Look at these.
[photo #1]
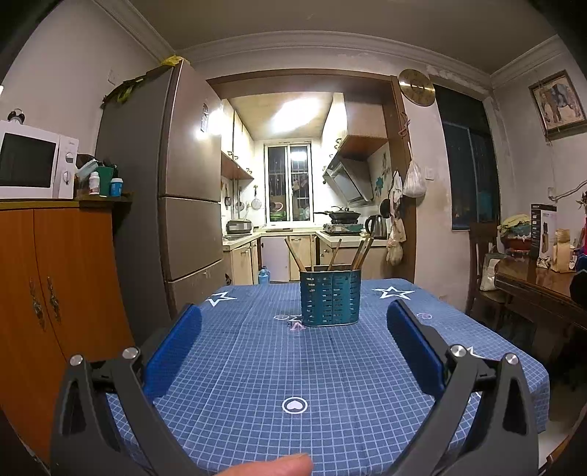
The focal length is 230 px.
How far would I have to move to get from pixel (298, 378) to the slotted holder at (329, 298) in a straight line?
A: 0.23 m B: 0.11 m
A
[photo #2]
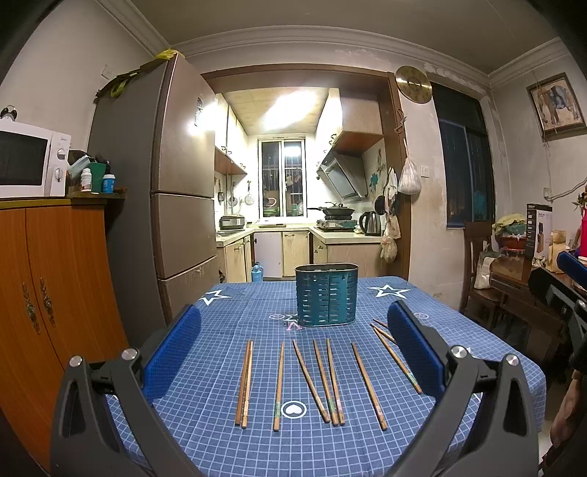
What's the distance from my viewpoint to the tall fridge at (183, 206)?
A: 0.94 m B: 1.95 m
A
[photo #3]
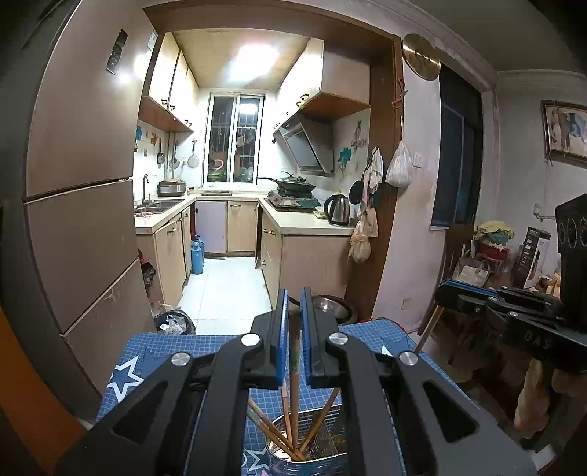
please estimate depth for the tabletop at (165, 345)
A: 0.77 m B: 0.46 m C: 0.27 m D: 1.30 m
B
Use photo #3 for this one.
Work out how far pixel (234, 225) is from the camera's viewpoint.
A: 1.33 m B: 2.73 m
B
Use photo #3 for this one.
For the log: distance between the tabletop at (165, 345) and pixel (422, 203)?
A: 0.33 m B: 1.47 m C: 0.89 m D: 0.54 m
B
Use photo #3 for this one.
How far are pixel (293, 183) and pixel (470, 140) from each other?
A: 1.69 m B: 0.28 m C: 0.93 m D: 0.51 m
A
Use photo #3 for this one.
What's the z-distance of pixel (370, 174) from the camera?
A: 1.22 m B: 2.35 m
A
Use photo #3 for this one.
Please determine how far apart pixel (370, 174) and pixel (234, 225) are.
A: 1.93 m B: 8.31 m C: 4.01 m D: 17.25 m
A
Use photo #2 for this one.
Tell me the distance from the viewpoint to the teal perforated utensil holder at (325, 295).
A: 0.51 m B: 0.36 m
A
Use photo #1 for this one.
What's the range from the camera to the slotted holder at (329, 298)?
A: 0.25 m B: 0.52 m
B
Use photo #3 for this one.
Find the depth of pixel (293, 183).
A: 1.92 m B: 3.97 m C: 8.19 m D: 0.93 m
A
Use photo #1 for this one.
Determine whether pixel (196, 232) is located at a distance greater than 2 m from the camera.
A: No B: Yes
A
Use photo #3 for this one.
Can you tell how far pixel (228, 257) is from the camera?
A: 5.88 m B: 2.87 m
B
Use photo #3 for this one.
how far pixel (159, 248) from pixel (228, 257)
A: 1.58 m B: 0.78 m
A
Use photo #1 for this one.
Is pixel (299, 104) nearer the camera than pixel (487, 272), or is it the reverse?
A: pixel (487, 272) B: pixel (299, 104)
A
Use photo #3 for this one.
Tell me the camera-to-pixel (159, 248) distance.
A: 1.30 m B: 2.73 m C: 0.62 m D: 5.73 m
A
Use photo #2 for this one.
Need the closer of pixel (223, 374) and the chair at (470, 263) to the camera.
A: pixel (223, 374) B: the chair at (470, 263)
A
